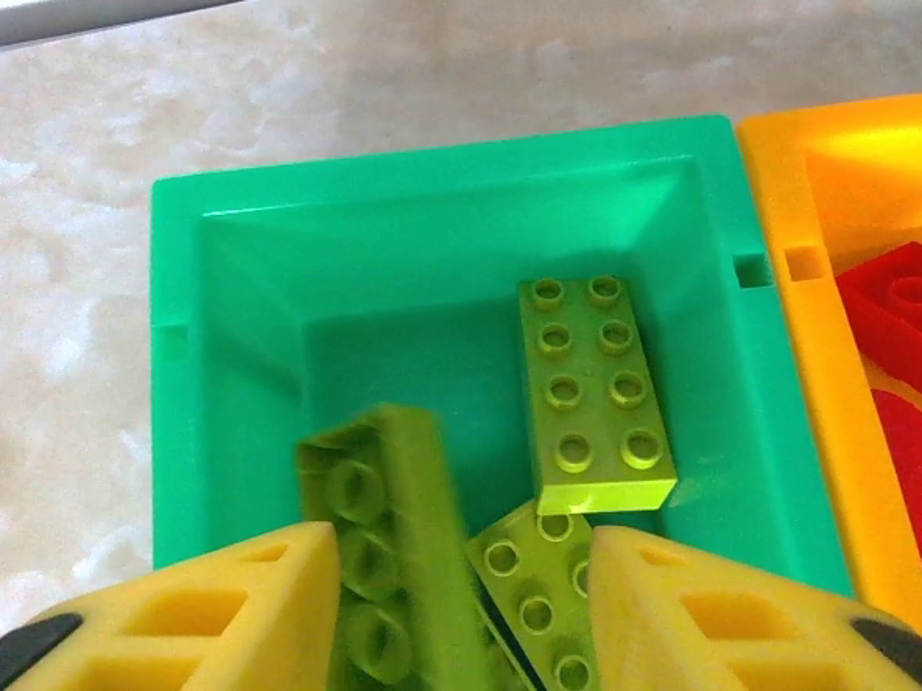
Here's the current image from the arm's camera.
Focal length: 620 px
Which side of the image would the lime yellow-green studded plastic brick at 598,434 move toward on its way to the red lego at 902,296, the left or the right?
Right.
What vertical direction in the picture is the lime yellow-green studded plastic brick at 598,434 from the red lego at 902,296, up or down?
Down.
